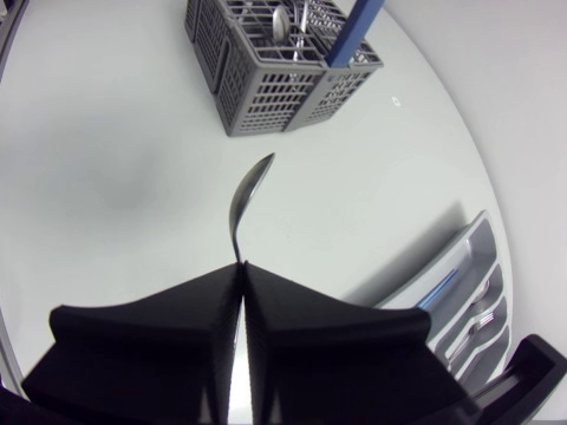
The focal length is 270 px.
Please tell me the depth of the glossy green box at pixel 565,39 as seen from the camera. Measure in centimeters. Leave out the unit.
can't see any glossy green box
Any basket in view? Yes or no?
yes
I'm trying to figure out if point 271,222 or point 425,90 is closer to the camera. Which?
point 271,222
